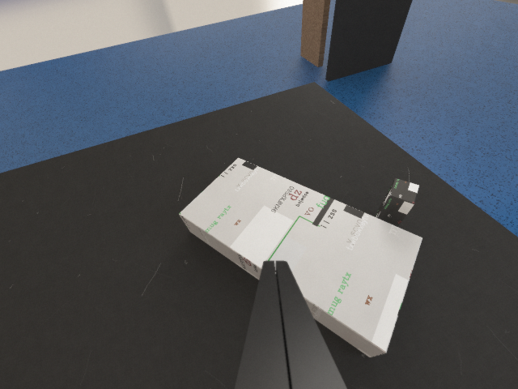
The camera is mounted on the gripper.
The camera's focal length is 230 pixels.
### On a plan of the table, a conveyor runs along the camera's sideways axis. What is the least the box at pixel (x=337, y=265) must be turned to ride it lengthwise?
approx. 36 degrees

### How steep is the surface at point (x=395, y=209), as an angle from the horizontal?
approx. 90 degrees

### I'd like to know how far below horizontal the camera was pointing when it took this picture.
approx. 50 degrees

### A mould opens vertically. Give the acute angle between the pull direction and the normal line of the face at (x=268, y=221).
approx. 0 degrees

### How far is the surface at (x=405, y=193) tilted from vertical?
approx. 90 degrees

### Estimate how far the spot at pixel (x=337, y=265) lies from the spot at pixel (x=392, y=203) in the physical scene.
approx. 9 centimetres

